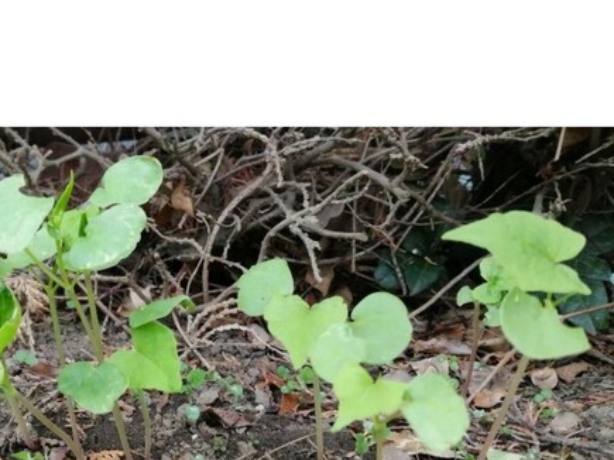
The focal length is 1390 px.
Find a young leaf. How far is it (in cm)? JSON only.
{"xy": [527, 250], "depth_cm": 50.8}
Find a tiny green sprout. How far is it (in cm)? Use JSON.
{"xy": [521, 301], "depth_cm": 50.3}
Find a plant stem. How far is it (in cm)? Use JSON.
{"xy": [489, 443], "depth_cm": 55.8}
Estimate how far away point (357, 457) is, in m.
0.626
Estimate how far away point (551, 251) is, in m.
0.510
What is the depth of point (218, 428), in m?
0.654
